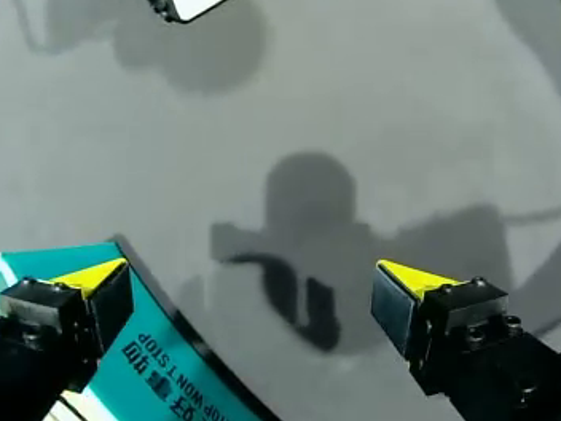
Seen from the camera, the surface at (249, 61) lies at a depth of 27.7 cm.
The surface at (145, 163) and the surface at (249, 61) are 12.9 cm apart.
Measured from the camera, the surface at (472, 31) is 27.6 cm away.
The surface at (233, 225) sits 27.7 cm from the camera.
From the lens, the surface at (145, 163) is about 27.7 cm away.
